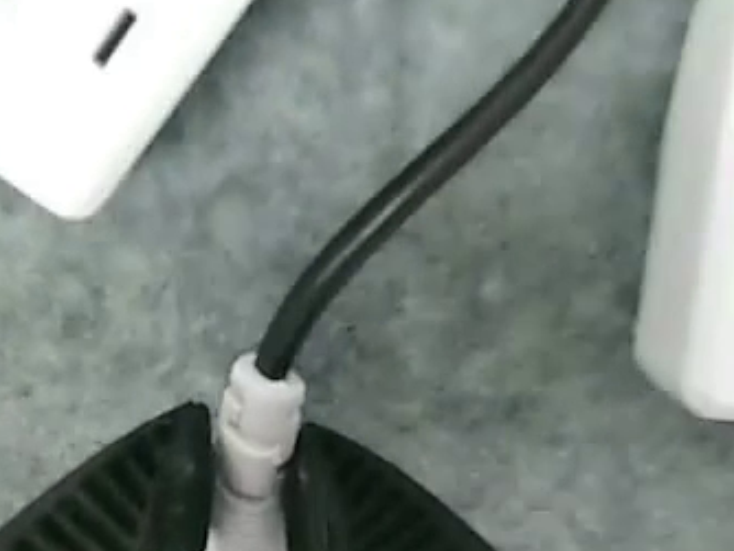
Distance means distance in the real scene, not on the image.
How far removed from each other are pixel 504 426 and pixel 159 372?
0.049 m

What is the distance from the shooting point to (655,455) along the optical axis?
14.3 centimetres

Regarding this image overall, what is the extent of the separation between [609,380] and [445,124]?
43mm

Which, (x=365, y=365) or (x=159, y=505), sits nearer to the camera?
(x=159, y=505)

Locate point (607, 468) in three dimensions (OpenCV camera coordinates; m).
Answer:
(0.034, 0.028, 0.143)

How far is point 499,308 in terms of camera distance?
135mm

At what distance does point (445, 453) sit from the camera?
142 millimetres

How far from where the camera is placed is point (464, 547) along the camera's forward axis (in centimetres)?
10.6

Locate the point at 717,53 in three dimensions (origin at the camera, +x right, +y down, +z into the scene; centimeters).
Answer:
(3.9, -2.5, 11.4)

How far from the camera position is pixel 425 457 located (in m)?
0.142

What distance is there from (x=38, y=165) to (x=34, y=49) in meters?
0.013

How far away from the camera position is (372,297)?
13.4 cm

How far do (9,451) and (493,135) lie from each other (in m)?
0.081

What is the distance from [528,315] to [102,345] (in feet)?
0.193

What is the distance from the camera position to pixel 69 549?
10.2 centimetres

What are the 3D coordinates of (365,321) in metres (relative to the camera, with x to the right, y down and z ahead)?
(0.000, 0.006, 0.136)

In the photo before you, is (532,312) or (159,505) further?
(532,312)

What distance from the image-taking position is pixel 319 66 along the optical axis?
0.410 ft

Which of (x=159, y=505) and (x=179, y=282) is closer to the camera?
(x=159, y=505)

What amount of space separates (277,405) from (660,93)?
0.202 feet

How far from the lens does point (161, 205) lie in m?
0.130
